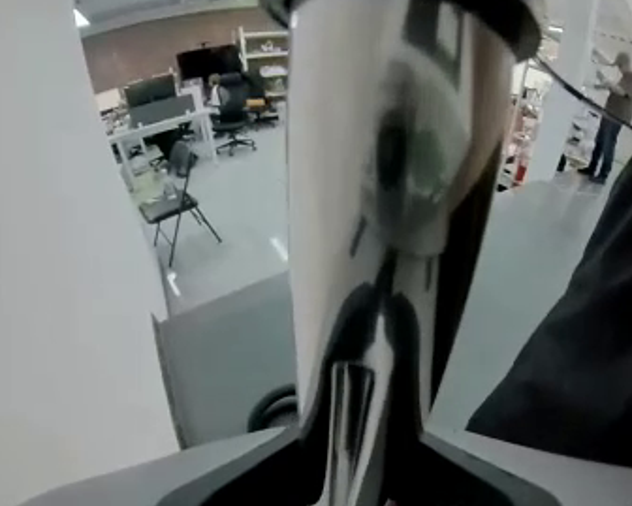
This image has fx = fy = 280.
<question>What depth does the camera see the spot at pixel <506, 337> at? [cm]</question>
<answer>The camera is 110.5 centimeters from the spot at pixel <506, 337>.</answer>
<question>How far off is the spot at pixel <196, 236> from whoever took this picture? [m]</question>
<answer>Approximately 2.333 meters.</answer>
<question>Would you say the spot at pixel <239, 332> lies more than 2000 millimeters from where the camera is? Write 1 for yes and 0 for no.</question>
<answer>0</answer>
